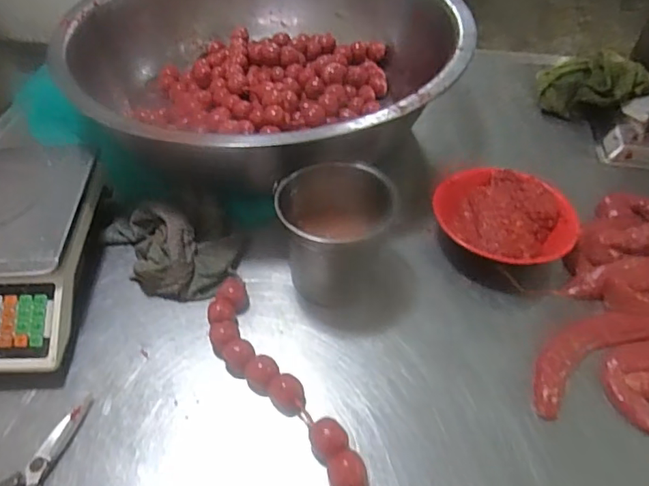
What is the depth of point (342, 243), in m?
0.582
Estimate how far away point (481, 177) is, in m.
0.671
